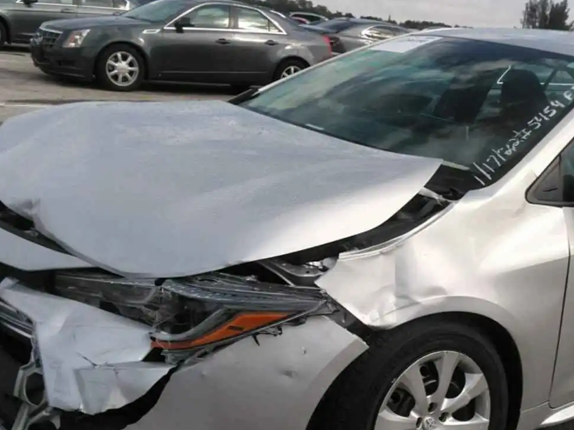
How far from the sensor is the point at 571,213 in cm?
287

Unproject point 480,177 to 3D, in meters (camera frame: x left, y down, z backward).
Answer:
(-0.65, -0.13, -2.82)

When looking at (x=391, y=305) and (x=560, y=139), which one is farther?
(x=560, y=139)

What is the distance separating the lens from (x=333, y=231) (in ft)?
7.84

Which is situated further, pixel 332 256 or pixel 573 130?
pixel 573 130

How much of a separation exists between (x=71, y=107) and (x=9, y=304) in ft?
4.09

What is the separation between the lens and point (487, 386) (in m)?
2.68

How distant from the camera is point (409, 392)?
2531mm

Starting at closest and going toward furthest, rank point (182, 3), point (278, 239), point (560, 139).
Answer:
point (278, 239) < point (560, 139) < point (182, 3)

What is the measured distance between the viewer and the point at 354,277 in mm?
2395

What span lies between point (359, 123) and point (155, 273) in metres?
1.39

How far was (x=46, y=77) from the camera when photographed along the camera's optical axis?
1427 centimetres

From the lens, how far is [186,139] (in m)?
3.12

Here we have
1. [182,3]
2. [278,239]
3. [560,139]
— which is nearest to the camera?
[278,239]

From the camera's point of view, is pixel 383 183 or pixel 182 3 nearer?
pixel 383 183

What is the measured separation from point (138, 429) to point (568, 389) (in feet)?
5.22

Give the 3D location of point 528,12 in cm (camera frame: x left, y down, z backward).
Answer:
(-352, -296, -1229)

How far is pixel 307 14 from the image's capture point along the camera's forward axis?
31889 millimetres

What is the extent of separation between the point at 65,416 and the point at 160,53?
11.4 metres

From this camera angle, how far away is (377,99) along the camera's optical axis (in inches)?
140

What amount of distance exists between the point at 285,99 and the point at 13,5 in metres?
15.4

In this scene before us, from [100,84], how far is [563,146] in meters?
11.1

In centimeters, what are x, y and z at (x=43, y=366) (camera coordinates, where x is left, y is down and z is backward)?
(65, 41, -234)
